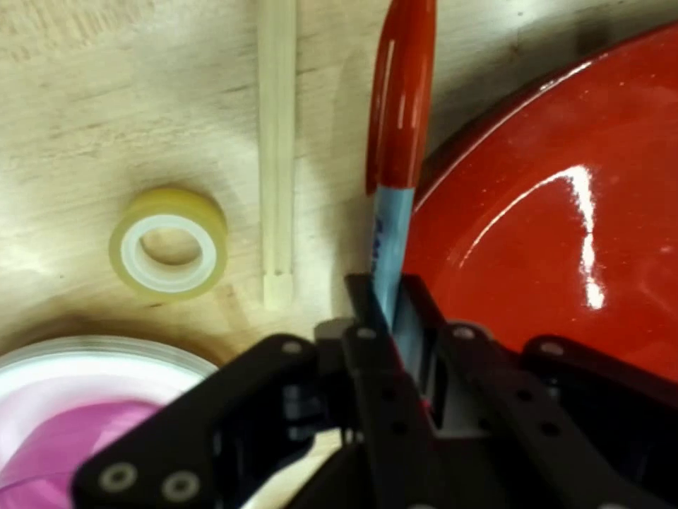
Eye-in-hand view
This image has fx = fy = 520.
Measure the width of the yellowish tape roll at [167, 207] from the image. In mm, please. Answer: Something like 45 millimetres.
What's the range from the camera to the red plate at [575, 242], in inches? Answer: The red plate at [575, 242] sits about 8.8 inches away.
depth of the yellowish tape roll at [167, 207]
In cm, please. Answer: It's roughly 19.3 centimetres from the lens.
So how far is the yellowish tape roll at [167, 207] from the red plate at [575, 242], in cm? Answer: Close to 17.2 centimetres.
